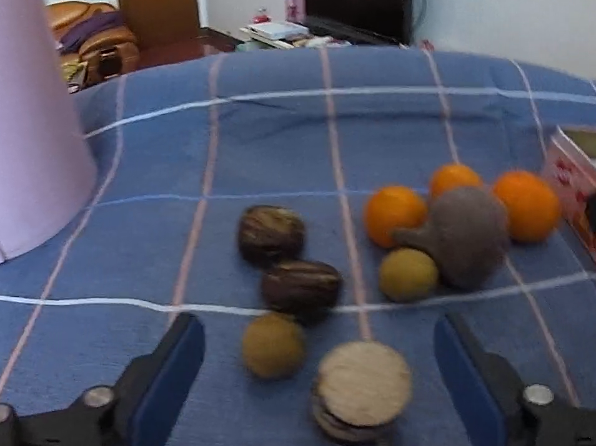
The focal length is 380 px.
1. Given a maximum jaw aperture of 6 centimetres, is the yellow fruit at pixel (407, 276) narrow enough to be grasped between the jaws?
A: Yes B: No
A
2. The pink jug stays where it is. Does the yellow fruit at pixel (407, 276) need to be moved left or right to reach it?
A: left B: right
A
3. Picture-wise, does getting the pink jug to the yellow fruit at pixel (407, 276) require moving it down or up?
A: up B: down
B
